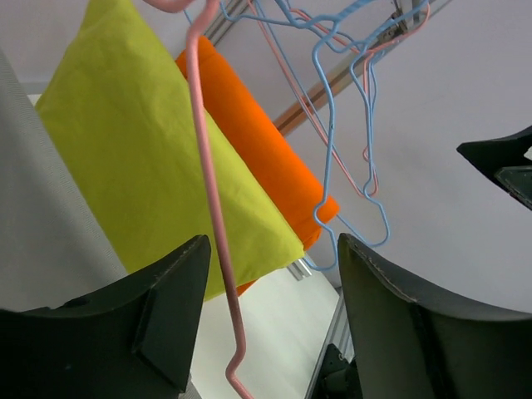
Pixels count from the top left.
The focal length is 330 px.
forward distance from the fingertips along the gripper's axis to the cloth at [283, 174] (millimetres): 199
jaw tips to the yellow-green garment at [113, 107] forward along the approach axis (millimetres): 169
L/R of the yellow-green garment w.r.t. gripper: left
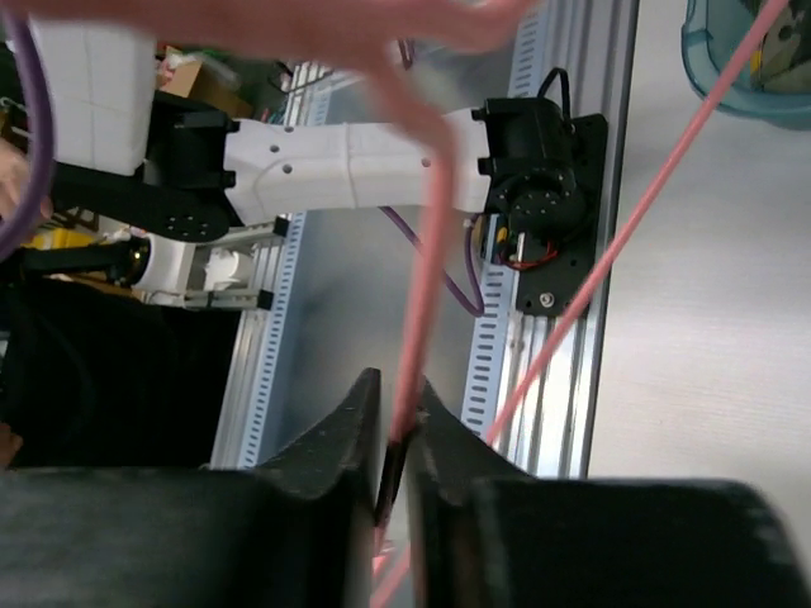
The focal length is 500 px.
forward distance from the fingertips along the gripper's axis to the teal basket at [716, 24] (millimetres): 310
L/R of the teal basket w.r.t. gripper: right
